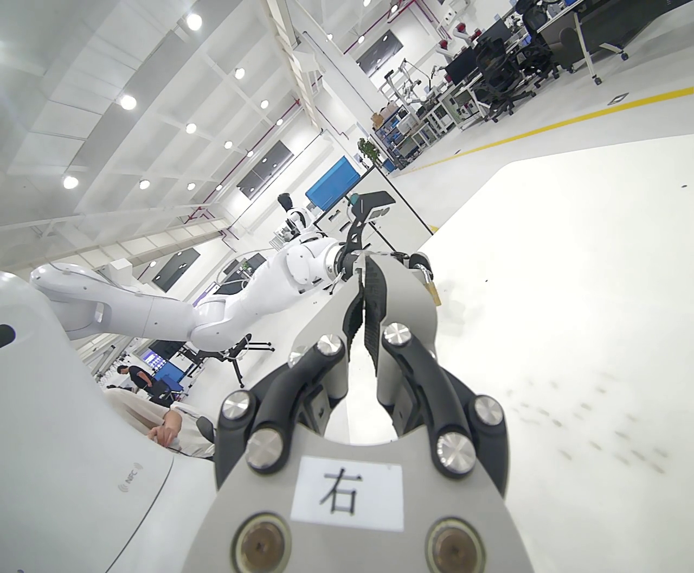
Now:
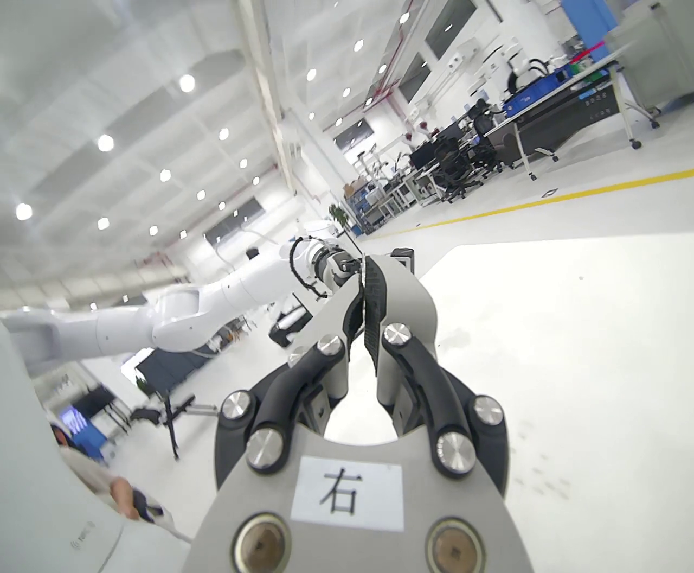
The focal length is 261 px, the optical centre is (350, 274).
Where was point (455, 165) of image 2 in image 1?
[501, 74]
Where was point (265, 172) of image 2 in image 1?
[288, 111]
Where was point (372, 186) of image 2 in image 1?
[403, 113]
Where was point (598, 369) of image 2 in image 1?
out of view
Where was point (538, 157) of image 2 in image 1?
[604, 56]
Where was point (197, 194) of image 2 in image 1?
[224, 144]
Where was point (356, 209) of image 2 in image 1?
[387, 142]
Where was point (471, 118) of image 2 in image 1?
[519, 13]
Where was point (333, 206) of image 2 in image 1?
[362, 141]
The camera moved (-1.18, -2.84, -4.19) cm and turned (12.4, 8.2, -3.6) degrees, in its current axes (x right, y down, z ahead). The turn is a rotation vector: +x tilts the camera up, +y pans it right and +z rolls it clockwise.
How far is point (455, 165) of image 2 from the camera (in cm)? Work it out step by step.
Match in image 1: (501, 74)
Lens distortion: too large to triangulate
Depth by eye ~ 488.4 cm
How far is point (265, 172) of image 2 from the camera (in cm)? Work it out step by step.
Match in image 1: (288, 111)
Lens distortion: small
Corrected for the turn = (288, 111) rotated by (-12.4, -8.2, 3.6) degrees = (264, 172)
Disparity in x = 264 - 265 = -1 px, too small to triangulate
Depth by eye ~ 657.7 cm
